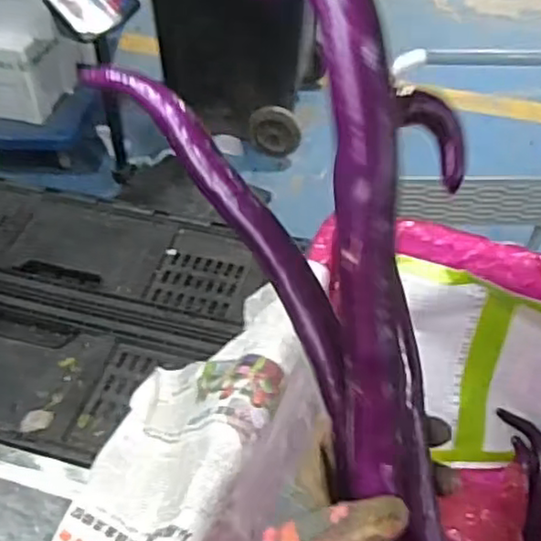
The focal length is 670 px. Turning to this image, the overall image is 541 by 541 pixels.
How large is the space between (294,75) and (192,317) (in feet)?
5.196

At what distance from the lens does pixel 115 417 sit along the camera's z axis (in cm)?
71.6

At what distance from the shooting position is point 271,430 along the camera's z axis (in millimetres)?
598

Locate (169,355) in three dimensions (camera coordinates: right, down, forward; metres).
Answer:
(-0.117, 0.100, 0.776)

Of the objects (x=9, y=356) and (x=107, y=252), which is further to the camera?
(x=107, y=252)

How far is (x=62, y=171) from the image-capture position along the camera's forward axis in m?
2.045

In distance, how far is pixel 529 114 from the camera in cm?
236.1

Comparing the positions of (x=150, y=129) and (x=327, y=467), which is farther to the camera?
(x=150, y=129)

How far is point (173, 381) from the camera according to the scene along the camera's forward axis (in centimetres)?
74.7

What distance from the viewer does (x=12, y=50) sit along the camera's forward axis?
6.283 feet

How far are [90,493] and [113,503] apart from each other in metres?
0.027

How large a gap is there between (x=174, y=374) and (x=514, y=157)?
6.594 feet

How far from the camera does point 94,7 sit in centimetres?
172.4

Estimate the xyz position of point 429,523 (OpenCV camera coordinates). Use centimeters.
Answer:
(8.8, 13.9, 36.3)

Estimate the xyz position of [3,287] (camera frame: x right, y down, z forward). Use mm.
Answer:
(-337, 22, 848)

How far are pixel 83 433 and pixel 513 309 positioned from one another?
49.6 centimetres

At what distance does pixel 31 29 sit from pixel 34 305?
1.346 m

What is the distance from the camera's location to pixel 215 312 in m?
0.832

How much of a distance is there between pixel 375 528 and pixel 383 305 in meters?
0.113

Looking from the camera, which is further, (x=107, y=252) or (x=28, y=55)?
(x=28, y=55)

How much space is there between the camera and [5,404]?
72.3cm

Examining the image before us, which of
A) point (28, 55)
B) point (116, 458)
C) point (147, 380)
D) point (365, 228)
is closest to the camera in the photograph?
point (365, 228)

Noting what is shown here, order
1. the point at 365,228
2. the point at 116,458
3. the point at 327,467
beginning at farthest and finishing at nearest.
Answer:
1. the point at 116,458
2. the point at 327,467
3. the point at 365,228
